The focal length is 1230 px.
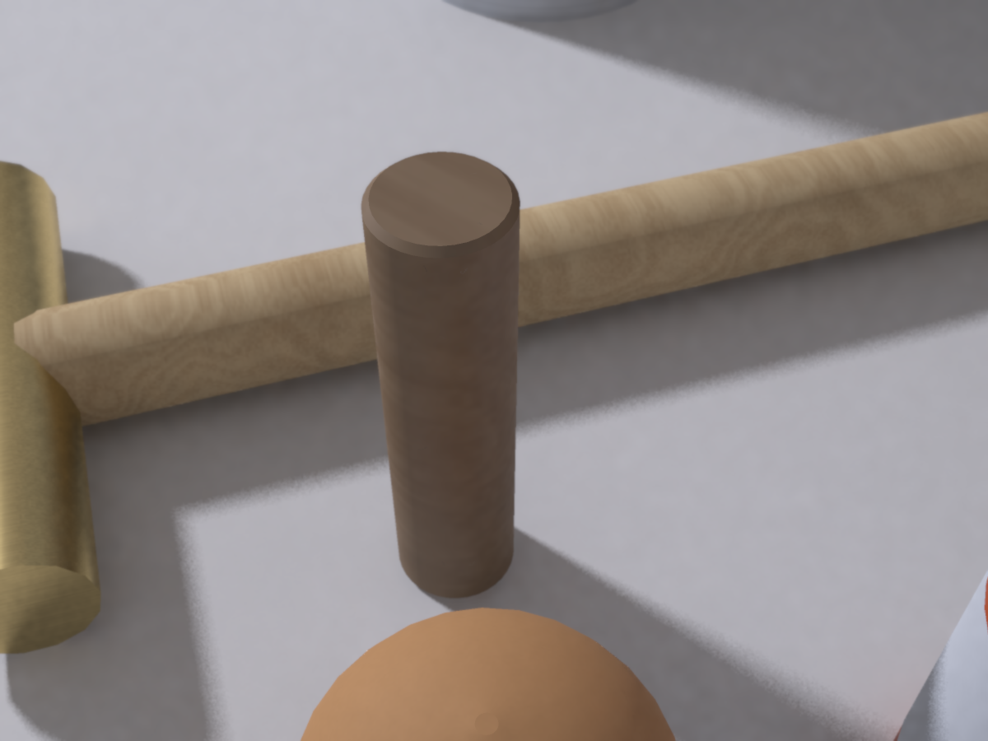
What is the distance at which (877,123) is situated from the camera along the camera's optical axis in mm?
322

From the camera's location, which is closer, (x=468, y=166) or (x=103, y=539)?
(x=468, y=166)

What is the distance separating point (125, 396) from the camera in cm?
24.2

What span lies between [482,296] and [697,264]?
4.20 inches

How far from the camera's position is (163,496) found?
24.4 cm

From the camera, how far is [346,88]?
1.092ft

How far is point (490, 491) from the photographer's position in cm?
20.6

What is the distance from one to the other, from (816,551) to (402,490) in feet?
0.273

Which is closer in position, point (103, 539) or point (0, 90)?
point (103, 539)

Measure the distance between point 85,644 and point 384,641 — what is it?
7.8 cm

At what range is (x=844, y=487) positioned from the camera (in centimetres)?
24.5

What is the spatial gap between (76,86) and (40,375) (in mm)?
130

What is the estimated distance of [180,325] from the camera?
0.242 m

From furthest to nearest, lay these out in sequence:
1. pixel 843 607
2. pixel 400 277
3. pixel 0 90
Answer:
1. pixel 0 90
2. pixel 843 607
3. pixel 400 277

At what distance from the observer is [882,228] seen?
0.275 meters

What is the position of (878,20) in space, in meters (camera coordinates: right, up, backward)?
(0.111, 0.101, -0.354)

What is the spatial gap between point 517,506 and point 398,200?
9.1 cm

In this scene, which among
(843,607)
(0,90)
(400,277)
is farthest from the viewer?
(0,90)

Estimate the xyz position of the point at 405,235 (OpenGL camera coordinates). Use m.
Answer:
(-0.012, 0.018, -0.163)

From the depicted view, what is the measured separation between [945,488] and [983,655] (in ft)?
0.309

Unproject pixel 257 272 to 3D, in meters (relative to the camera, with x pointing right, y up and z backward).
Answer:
(-0.048, 0.020, -0.249)

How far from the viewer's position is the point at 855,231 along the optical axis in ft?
0.896
